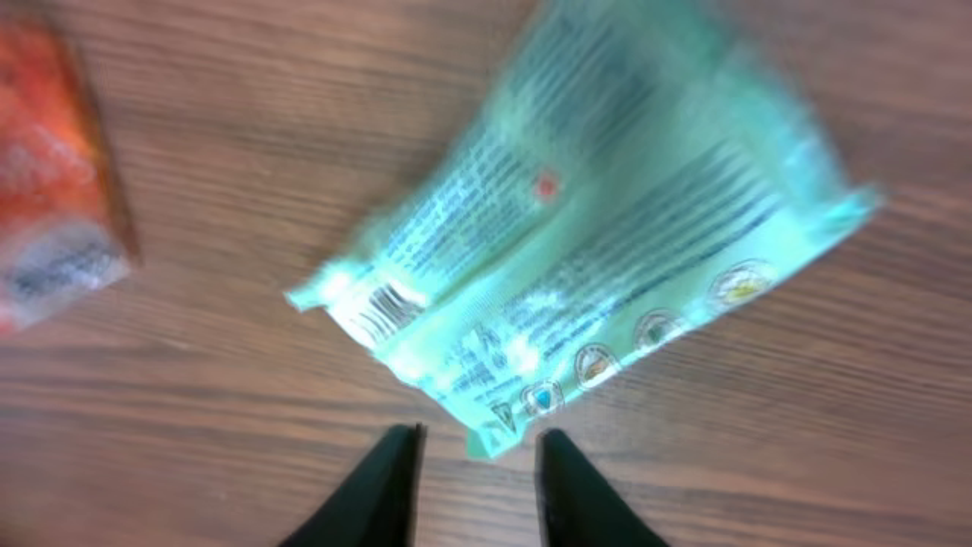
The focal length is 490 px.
Find: distance between gripper tips and the snack bag at [63, 248]. Use cm. Just the number.
13.7
